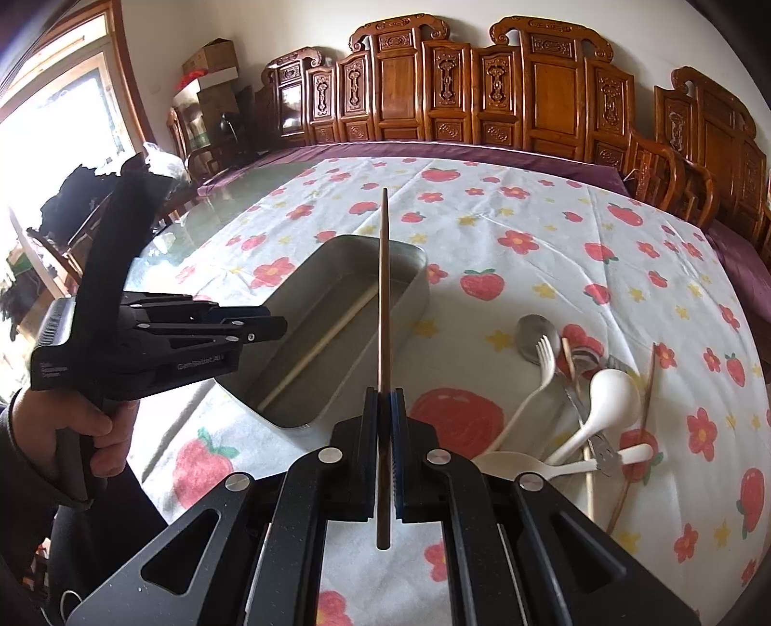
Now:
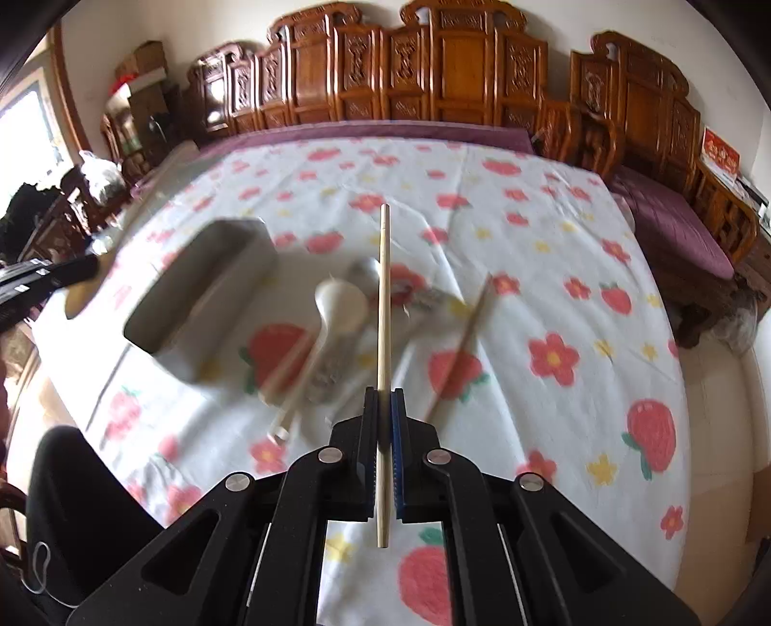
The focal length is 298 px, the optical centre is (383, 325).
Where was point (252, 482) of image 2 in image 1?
on the gripper
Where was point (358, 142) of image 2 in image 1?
[473, 165]
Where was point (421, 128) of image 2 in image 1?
[516, 157]
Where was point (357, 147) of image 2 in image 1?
[475, 171]
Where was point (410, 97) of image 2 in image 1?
[502, 123]
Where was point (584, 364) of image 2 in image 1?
[719, 438]
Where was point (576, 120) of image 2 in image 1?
[680, 169]
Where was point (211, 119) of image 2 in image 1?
[286, 125]
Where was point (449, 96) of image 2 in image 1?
[541, 125]
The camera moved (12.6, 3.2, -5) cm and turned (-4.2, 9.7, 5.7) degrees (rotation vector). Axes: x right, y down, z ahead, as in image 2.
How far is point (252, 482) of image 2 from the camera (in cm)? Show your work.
In image 1: it moves with the camera, so can't triangulate
Depth by eye ≈ 6.7 cm
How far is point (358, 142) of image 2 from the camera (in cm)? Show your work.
In image 1: (473, 165)
Lens distortion: too large to triangulate
Depth by eye ≈ 60.4 cm
